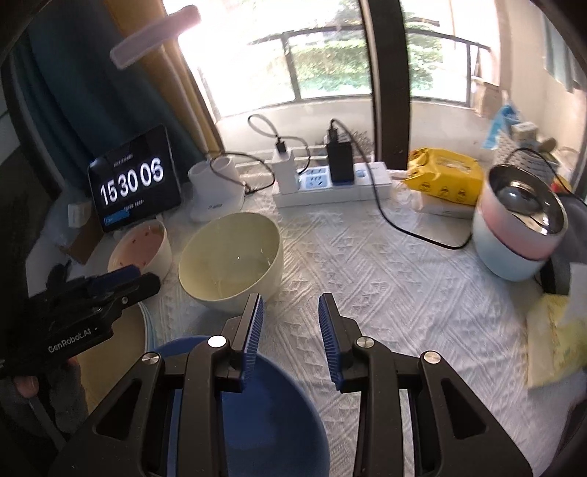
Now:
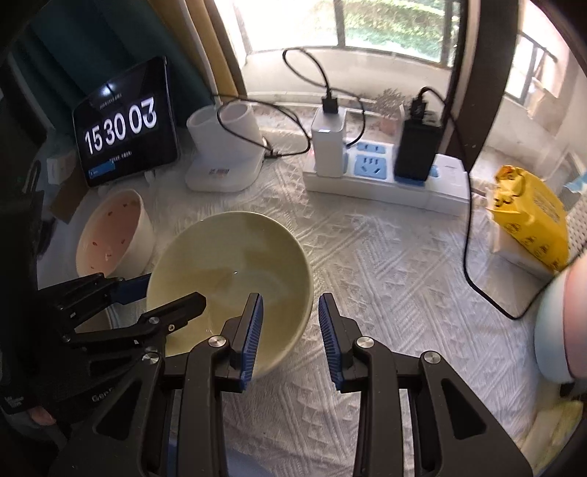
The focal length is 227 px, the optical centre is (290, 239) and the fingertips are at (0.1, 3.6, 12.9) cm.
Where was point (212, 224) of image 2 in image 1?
[213, 227]
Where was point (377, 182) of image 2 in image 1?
[321, 189]
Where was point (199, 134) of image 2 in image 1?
[197, 181]
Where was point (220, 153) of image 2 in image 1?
[214, 193]
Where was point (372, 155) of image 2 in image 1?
[317, 175]
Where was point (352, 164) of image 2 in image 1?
[303, 183]
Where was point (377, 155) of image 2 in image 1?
[320, 174]
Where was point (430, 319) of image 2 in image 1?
[377, 262]
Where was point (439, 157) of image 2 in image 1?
[366, 164]
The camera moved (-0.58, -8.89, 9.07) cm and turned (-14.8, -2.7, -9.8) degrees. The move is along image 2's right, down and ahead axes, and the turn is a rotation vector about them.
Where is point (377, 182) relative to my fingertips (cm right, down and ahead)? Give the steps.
Same point in image 1: (321, 189)
Lens distortion: small
With the camera's turn undone = (321, 189) rotated by (14.8, 2.7, 9.8) degrees = (350, 130)
Shift in y = 130 − 182 = -52 px
Pixels from centre = 130 − 239 = -109 px
Depth = (focal length × move down − pixels from centre × move ahead) ÷ shift = (227 × (-8.89) − (-109) × 9.07) ÷ (-52) = (-2018.03 − (-988.63)) ÷ (-52) = -1029.4 ÷ (-52) = 19.8 cm
Right of the camera ≈ 8.2 cm
Down from the camera ≈ -5.4 cm
From the fingertips = (right, down, depth) − fingertips = (8.2, -5.4, 19.8) − (0.1, 3.6, 12.9) = (8.1, -9.0, 6.9) cm
Is that point where the fingertips would close? no
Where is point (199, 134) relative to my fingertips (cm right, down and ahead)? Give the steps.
Same point in image 1: (197, 181)
Lens distortion: too large to triangulate
Estimated depth ≈ 24.0 cm
Right of the camera ≈ -11.2 cm
Down from the camera ≈ -12.9 cm
From the fingertips = (right, down, depth) − fingertips = (-11.2, -12.9, 24.0) − (0.1, 3.6, 12.9) = (-11.3, -16.5, 11.1) cm
Is that point where the fingertips would close? no
